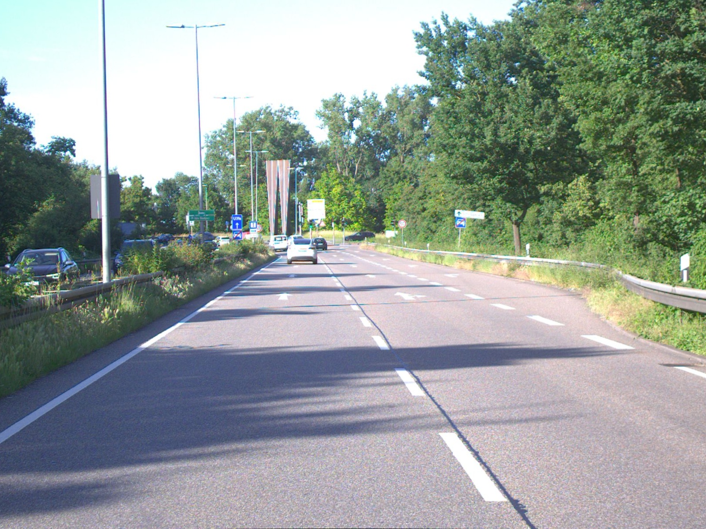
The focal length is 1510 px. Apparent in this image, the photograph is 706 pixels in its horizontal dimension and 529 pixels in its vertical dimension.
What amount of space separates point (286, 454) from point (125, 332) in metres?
13.4

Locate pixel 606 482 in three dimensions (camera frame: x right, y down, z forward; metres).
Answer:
(1.58, 1.35, 9.46)

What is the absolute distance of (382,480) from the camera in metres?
9.47

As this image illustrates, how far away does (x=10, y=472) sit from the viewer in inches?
385

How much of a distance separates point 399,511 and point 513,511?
0.63 meters

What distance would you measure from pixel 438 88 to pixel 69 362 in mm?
52801

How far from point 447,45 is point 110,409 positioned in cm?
5633

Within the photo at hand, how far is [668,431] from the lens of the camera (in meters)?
11.9

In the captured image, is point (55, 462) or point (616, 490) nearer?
point (616, 490)

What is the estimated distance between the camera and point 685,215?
43211 millimetres

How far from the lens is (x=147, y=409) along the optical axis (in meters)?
13.4

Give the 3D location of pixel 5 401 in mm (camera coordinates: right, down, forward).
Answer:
(-3244, 1269, 14075)

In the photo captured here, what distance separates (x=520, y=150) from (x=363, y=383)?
170ft

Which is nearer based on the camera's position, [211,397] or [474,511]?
[474,511]

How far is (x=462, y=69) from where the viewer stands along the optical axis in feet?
223

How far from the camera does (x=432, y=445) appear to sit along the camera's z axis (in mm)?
11014

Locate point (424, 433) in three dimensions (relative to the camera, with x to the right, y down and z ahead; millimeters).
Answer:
(558, 1311, 11849)

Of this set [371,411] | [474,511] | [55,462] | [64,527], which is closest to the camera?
[64,527]

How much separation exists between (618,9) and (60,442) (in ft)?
114

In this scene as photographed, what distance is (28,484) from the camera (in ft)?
30.3

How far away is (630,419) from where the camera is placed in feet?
41.6

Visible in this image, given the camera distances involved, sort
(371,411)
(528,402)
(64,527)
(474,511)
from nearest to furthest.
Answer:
(64,527) < (474,511) < (371,411) < (528,402)

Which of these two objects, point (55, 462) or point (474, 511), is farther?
point (55, 462)
